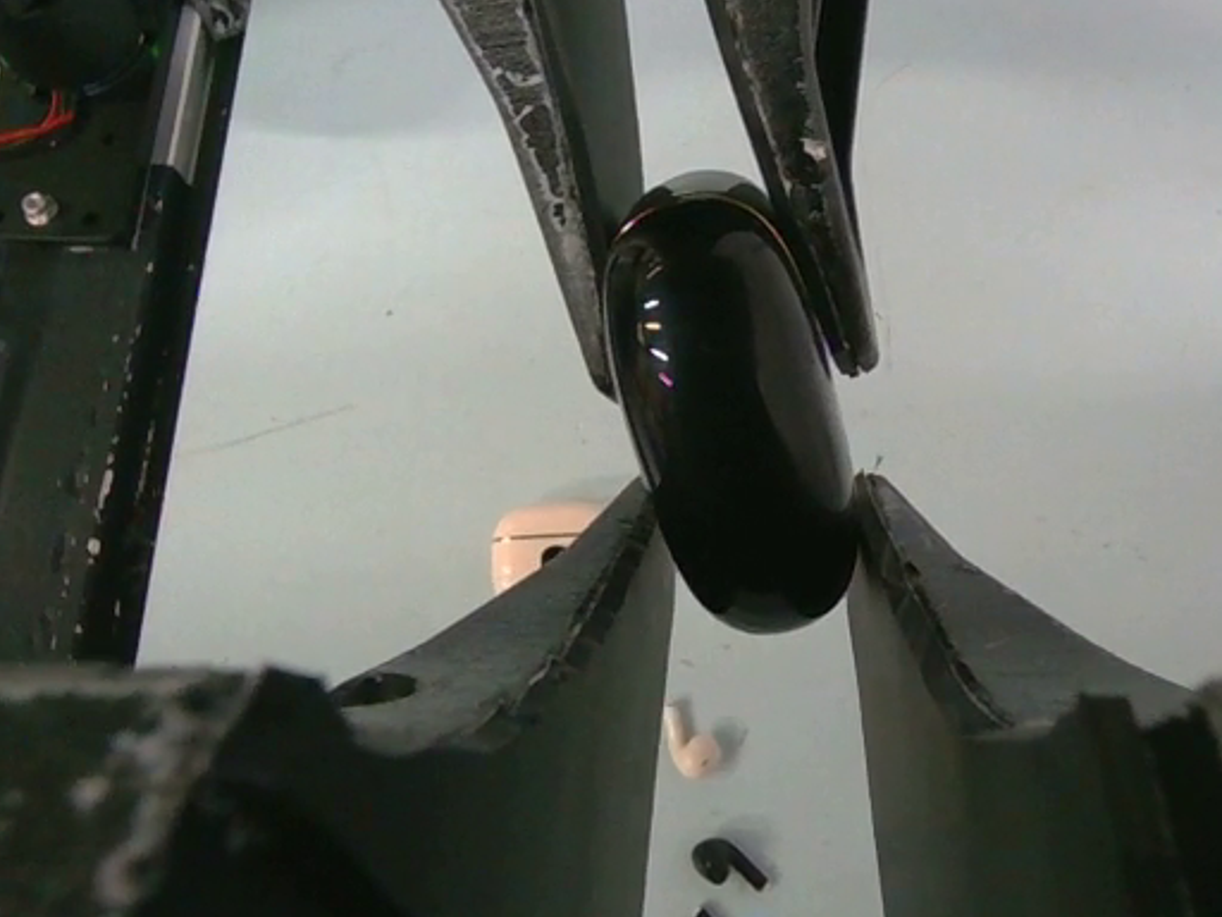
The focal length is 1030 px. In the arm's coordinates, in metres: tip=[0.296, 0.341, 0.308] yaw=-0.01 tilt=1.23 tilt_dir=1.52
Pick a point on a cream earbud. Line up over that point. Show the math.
Cream earbud: at (693, 748)
Spot straight below the gripper: (759, 494)
Error right in the image ≈ 0.003 m
Error up in the image ≈ -0.035 m
Image right, in the arm's axes = (cos(yaw), sin(yaw)) = (cos(-0.01), sin(-0.01)) = (1.000, -0.010)
Image up, in the arm's axes = (-sin(yaw), cos(yaw)) = (0.010, 1.000)
Move = error right × image right + error up × image up = 0.003 × (1.000, -0.010) + (-0.035) × (0.010, 1.000) = (0.003, -0.035) m
New position = tip + move = (0.296, 0.341) + (0.003, -0.035) = (0.299, 0.306) m
Length of the move = √(0.003² + (-0.035)²) = 0.035 m
Lined up before the move (within 0.02 m)? 0.035 ≥ 0.02, so no
